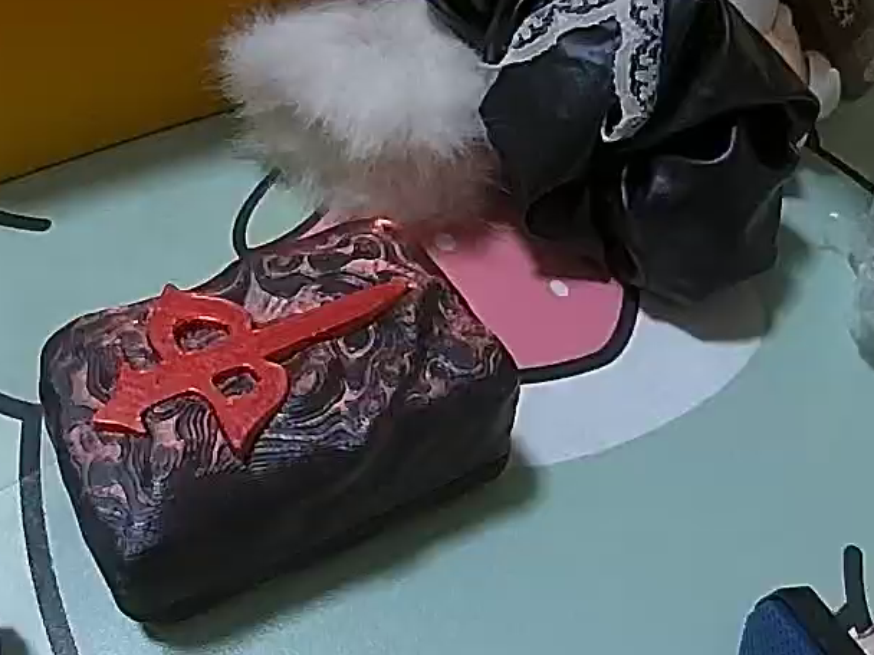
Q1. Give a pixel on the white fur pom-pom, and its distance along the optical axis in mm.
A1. [342, 95], 162 millimetres

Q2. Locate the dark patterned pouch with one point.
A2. [283, 418]

